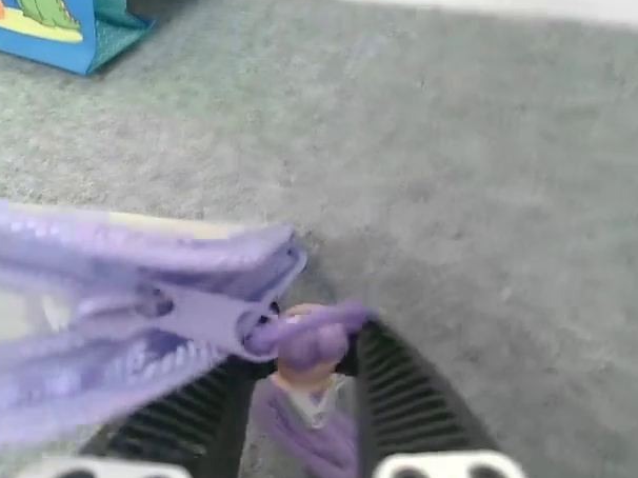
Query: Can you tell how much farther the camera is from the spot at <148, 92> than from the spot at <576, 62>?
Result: 69 mm
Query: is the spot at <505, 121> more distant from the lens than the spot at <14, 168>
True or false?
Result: False
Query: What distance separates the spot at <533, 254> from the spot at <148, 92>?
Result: 298 mm
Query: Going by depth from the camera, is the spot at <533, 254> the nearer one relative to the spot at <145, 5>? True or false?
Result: True
